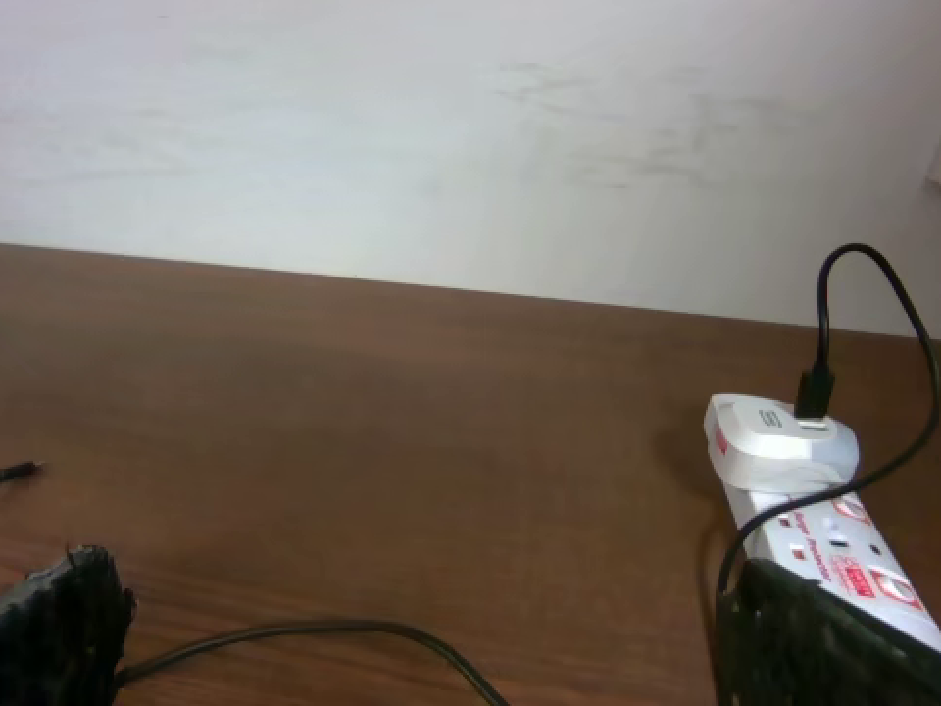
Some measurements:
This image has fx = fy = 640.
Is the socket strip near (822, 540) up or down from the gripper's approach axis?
down

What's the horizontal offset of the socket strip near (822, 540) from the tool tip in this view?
191mm to the right

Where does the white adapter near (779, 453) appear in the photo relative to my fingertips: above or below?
above

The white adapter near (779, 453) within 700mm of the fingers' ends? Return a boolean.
true

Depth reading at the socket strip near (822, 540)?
310mm

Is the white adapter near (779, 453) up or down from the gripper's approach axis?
down

